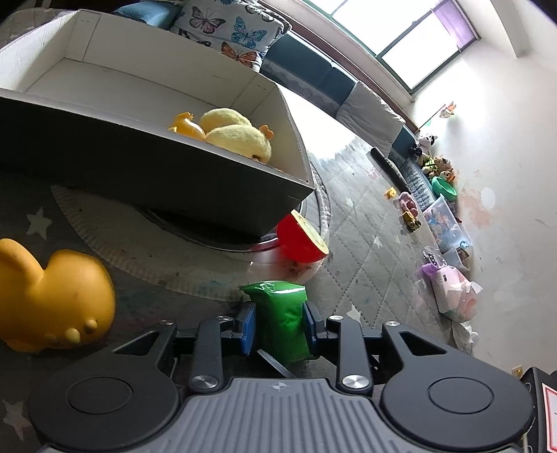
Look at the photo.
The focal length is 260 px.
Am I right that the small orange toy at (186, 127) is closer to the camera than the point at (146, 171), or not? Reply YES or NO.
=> NO
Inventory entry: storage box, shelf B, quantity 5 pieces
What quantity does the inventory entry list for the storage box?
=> 5 pieces
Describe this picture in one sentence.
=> A black gripper reaches toward a small green item on a table with a star-patterned cloth, near an open box holding yellow toys and other colourful objects.
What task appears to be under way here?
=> Picking up a small item
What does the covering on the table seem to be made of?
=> Fabric
